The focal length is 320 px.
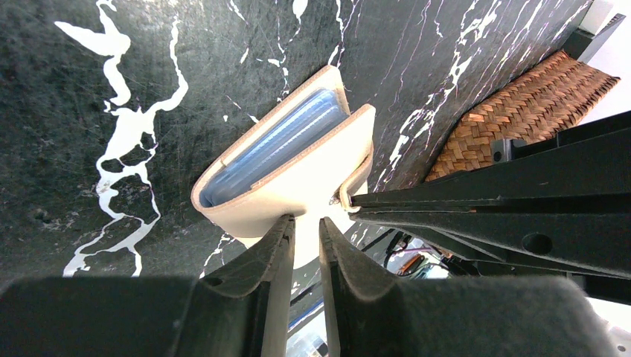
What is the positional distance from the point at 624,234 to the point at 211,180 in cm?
14.0

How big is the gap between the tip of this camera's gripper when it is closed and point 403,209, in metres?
0.047

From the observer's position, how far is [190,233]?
0.138 meters

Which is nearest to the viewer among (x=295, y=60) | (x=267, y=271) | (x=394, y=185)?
(x=267, y=271)

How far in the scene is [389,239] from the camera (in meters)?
0.496

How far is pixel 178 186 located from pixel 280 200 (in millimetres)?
39

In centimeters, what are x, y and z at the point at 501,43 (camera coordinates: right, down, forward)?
(15.3, -11.0, 25.2)

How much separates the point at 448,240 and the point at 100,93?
0.553 ft

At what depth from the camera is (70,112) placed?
0.244 feet

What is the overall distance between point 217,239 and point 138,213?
0.167 ft

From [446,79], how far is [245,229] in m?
0.175

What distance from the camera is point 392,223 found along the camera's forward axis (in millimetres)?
156

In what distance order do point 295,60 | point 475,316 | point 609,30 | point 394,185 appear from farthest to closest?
point 609,30, point 394,185, point 295,60, point 475,316

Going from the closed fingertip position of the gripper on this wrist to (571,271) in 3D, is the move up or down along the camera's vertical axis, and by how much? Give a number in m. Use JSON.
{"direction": "down", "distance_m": 0.018}

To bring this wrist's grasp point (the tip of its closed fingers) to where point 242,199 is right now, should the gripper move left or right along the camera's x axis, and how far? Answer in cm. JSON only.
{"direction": "left", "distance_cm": 2.1}

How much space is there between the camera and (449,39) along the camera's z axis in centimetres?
18.5

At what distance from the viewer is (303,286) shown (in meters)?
0.328

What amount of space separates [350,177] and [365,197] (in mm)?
14

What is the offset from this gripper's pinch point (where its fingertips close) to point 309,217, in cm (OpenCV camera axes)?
(0.2, 0.0, 0.8)

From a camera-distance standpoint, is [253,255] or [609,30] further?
[609,30]

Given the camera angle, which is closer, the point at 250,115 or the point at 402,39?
the point at 250,115

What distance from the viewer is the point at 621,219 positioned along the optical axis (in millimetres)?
104

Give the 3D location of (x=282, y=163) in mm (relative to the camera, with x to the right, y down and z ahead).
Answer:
(-11, -7, 125)

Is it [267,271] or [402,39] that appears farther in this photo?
[402,39]

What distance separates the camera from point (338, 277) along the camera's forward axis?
79mm

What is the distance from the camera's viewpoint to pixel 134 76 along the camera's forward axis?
79 millimetres

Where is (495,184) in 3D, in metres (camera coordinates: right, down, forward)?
(0.076, 0.001, 0.131)
